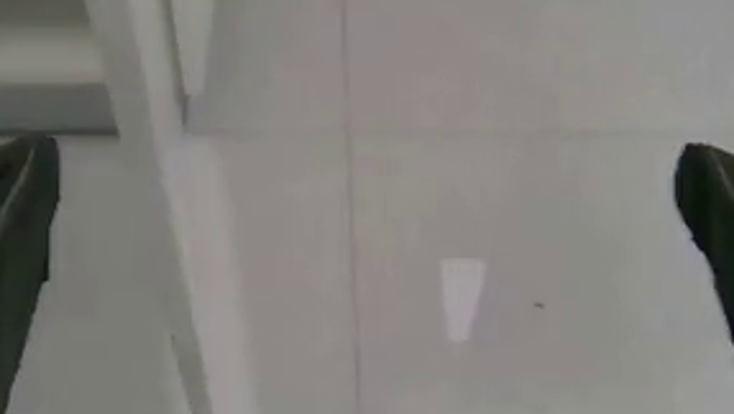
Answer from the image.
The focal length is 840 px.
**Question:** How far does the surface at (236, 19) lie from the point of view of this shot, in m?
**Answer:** 1.088m

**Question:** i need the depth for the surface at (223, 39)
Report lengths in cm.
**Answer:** 106.3cm

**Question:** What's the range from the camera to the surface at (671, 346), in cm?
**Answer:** 82.5cm

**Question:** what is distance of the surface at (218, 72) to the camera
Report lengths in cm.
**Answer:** 102.7cm

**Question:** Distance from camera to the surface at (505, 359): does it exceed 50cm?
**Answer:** Yes

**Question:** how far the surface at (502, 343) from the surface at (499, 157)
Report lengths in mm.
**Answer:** 240mm

